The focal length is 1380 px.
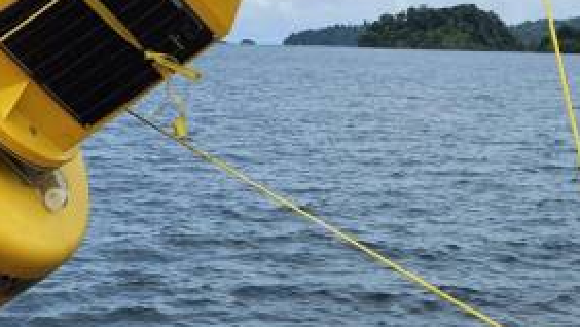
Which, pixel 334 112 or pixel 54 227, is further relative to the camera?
pixel 334 112

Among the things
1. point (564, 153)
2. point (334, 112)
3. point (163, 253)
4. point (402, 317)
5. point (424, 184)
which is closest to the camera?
point (402, 317)

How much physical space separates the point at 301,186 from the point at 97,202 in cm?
477

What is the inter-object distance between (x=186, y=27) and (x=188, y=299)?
42.9 ft

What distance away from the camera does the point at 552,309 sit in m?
16.7

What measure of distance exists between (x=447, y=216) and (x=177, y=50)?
20.8 metres

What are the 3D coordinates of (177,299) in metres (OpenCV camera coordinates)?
(-1.37, 1.66, 16.87)

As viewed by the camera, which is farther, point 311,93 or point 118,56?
point 311,93

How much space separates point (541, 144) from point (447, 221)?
18381 millimetres

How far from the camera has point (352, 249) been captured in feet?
68.5

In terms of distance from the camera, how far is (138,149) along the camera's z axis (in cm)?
3967

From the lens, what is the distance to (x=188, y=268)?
19049 millimetres

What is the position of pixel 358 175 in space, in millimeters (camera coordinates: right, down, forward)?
(1546, 278, 30957)

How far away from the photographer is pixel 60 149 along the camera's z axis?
13.8 ft

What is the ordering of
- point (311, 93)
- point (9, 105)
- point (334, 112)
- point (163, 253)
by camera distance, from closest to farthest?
1. point (9, 105)
2. point (163, 253)
3. point (334, 112)
4. point (311, 93)

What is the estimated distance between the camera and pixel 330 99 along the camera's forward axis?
66710 millimetres

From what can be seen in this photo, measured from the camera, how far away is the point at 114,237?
21585 millimetres

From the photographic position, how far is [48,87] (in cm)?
402

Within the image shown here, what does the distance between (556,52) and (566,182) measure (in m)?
27.1

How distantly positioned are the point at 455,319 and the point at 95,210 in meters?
10.6

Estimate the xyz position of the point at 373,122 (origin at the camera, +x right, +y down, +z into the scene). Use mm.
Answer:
(3001, -1480, 49736)

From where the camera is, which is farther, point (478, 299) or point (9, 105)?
point (478, 299)

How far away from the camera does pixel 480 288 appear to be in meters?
18.0
